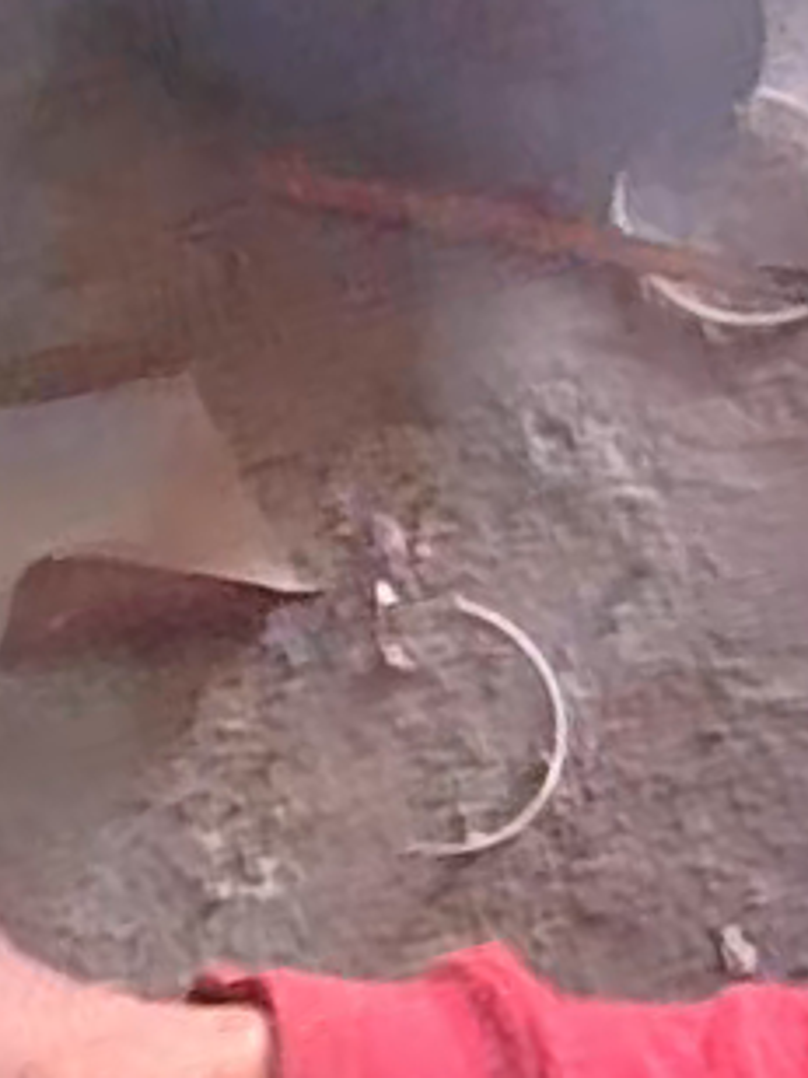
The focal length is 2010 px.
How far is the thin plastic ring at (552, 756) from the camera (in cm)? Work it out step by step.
Opposite edges: (483, 604), (444, 858)
True size ≈ 8.3 cm
Apparent size = √((483 − 444)² + (858 − 604)²) = 257 px
Distance from the camera = focal length × true size / apparent size = 2010 × 8.3 / 257 = 64.9 cm
